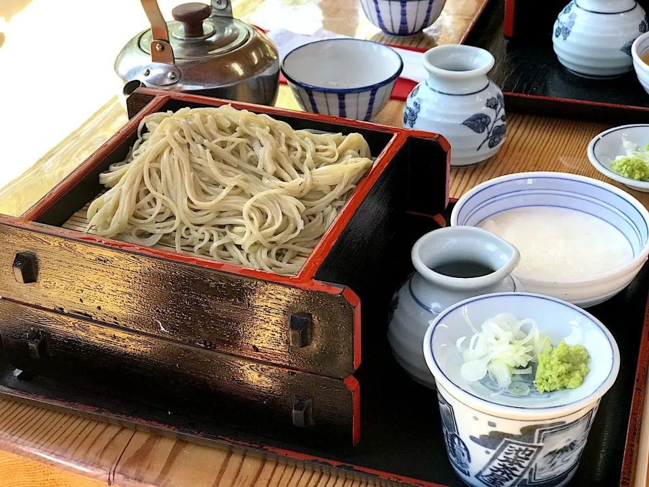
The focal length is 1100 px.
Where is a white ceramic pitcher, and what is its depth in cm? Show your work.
Pixel: (445, 286)
Edges: (393, 352), (490, 233)
Size in the image = sqrt((490 - 393)^2 + (352 - 233)^2) = 154 px
Real size: about 9.0 cm
Depth = focal length * real size / size in the image = 1100 * 9.0 / 154 = 64.3 cm
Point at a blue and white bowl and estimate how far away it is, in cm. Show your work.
Pixel: (342, 76)
Edges: (284, 75), (397, 76)
Size in the image = sqrt((397 - 284)^2 + (76 - 75)^2) = 113 px
Real size: about 9.4 cm
Depth = focal length * real size / size in the image = 1100 * 9.4 / 113 = 91.5 cm
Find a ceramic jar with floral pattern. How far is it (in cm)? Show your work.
Pixel: (459, 103)
Edges: (440, 46), (478, 162)
Size in the image = sqrt((478 - 440)^2 + (162 - 46)^2) = 122 px
Real size: about 9.1 cm
Depth = focal length * real size / size in the image = 1100 * 9.1 / 122 = 82.0 cm
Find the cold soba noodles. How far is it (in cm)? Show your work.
Pixel: (230, 187)
Edges: (90, 205), (364, 172)
Size in the image = sqrt((364 - 90)^2 + (205 - 172)^2) = 276 px
Real size: about 16.6 cm
Depth = focal length * real size / size in the image = 1100 * 16.6 / 276 = 66.2 cm
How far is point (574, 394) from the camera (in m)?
0.566
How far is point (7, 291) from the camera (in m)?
0.651
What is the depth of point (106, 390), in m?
0.660
